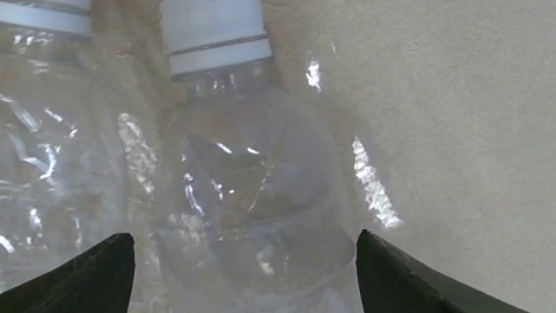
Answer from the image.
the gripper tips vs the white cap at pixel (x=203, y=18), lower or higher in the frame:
lower
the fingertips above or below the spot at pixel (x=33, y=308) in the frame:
above
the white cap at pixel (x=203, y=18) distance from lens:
0.155 m
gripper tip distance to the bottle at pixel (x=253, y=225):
0.013 m
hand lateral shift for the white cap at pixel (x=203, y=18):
0.013 m to the left
